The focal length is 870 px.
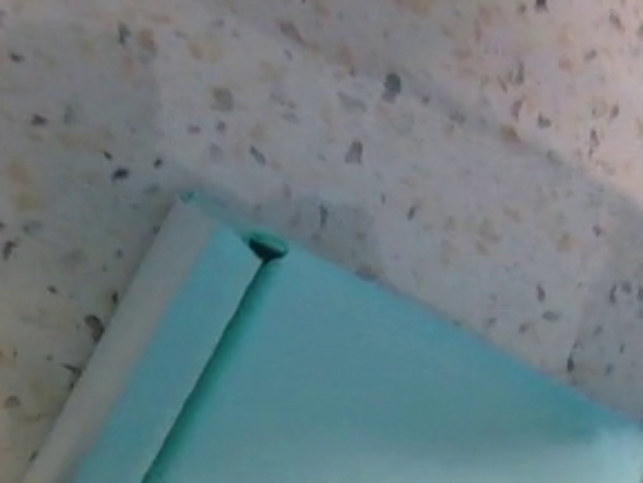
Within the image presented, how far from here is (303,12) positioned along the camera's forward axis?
12.8 centimetres

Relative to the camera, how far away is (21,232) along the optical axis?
121 mm

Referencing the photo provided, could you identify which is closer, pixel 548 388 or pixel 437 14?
pixel 548 388

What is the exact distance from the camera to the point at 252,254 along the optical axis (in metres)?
0.089

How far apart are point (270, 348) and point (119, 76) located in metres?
0.052

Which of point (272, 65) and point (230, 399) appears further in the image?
point (272, 65)

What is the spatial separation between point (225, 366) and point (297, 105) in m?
0.053

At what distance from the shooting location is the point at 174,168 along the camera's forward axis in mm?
126

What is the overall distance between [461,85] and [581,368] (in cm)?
5.3

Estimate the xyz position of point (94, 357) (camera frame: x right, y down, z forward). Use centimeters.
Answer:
(-3.2, 1.6, 12.2)

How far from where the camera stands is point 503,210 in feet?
0.469

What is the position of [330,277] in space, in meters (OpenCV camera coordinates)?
(0.001, 0.004, 0.093)

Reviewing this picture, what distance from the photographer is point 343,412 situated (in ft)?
0.306

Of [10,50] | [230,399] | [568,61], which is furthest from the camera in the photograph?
[568,61]

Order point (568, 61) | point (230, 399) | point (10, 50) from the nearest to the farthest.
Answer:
1. point (230, 399)
2. point (10, 50)
3. point (568, 61)

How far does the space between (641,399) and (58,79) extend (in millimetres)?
112

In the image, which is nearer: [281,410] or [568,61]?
[281,410]

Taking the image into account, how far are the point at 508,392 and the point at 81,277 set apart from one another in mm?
61

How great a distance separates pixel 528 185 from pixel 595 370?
35 millimetres

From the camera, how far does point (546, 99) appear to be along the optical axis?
142 mm

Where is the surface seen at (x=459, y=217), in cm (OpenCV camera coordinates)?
(2.2, -0.4, 14.1)

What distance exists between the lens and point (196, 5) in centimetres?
12.3

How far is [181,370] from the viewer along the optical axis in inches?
3.48
